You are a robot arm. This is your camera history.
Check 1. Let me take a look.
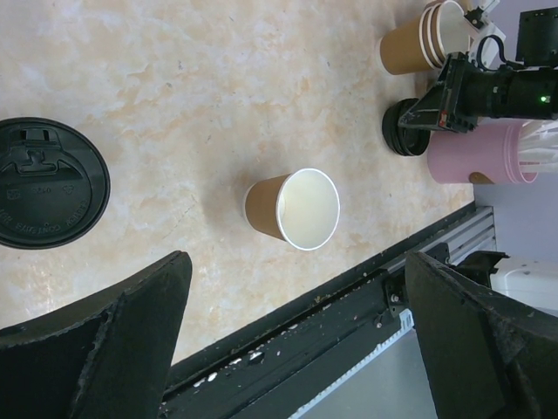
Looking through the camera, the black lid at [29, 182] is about twenty-five centimetres away.
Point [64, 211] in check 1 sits twenty-six centimetres from the camera.
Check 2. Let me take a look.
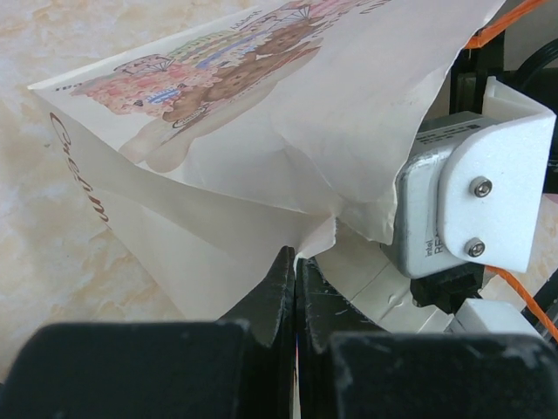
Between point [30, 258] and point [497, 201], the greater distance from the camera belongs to point [30, 258].
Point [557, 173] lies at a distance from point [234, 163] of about thirteen centimetres.
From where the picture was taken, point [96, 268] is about thirty-one centimetres away.
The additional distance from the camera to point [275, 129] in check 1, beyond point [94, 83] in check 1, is twelve centimetres.
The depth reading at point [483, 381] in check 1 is eight centimetres.
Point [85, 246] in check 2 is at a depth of thirty-one centimetres.
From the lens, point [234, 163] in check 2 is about fifteen centimetres away.
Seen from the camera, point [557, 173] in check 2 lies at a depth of fifteen centimetres.
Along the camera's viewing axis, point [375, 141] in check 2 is eleven centimetres out.
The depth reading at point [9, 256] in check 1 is thirty-three centimetres.
